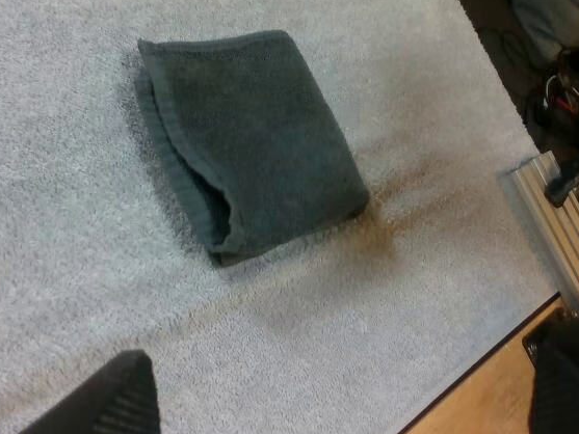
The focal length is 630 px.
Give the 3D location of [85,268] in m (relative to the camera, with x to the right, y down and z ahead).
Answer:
(-0.116, 0.029, 0.369)

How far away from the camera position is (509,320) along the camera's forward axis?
21.84 inches

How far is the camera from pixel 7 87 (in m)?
0.38

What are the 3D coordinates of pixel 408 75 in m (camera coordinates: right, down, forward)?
(0.112, -0.135, 0.598)

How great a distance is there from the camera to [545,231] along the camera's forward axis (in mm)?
602

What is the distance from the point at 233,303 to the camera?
0.41m

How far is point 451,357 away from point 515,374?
7.4 cm

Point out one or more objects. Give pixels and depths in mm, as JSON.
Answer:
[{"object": "aluminium rail", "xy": [560, 231], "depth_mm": 612}]

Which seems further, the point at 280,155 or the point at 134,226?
the point at 280,155

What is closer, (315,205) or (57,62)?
(57,62)

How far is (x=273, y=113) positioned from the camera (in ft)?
1.53

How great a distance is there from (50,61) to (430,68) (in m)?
0.36

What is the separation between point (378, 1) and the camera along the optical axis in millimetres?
613

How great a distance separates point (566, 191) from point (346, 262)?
0.28 meters

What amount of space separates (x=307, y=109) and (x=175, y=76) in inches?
3.98

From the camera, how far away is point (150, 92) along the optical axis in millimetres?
433

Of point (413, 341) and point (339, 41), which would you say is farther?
point (339, 41)

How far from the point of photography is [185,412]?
0.37 meters
